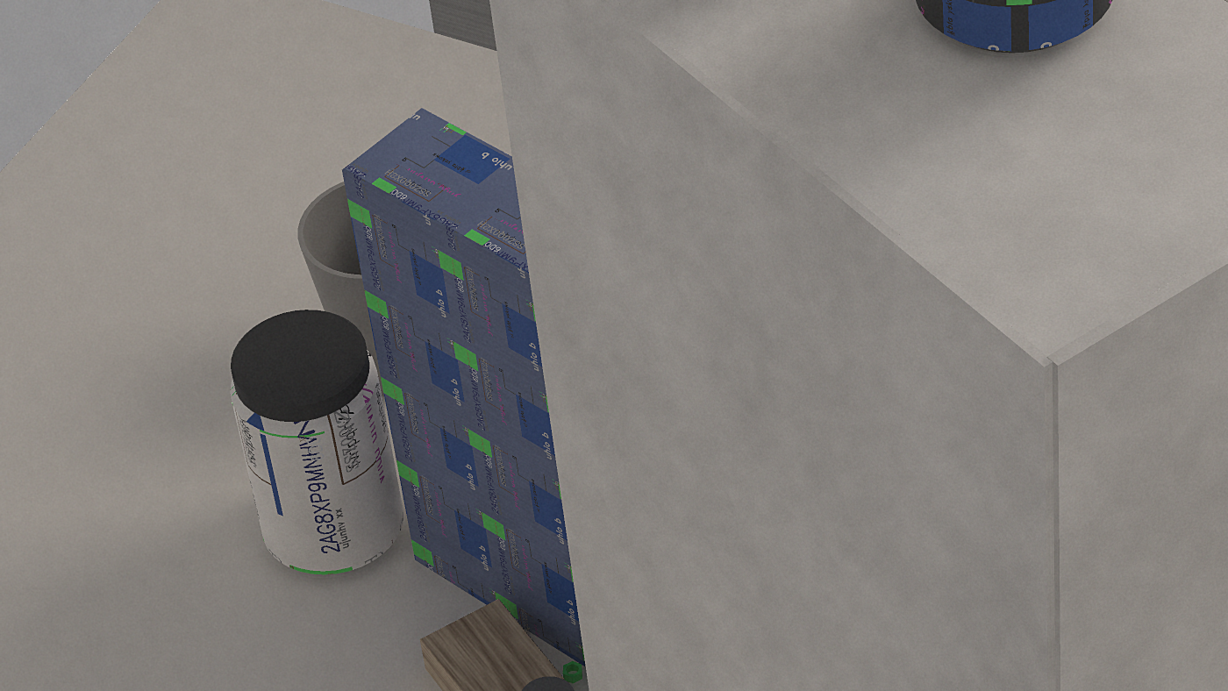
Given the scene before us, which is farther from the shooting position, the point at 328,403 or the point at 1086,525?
the point at 328,403

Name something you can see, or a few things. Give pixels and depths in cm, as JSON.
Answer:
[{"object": "nut", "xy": [573, 667], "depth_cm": 191.9}]

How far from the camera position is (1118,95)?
132.4 centimetres

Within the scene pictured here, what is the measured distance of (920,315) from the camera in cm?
129.0

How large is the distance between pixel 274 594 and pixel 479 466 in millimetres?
168

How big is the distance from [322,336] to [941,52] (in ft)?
2.103

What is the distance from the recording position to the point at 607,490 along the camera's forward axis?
1.623 m

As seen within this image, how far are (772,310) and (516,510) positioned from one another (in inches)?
19.80

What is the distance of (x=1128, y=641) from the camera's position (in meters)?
1.356

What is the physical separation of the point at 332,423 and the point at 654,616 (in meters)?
0.313

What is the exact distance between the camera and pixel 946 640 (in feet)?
4.593

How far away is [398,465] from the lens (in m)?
1.932

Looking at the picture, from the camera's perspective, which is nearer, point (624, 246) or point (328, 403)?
point (624, 246)

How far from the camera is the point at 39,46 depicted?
3.506m

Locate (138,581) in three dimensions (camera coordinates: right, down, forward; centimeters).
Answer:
(-25.2, 12.5, 199.2)

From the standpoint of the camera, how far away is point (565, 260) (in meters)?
1.538

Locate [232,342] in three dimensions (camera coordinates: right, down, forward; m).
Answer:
(-0.215, -0.002, 2.116)

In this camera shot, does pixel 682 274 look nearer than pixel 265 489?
Yes
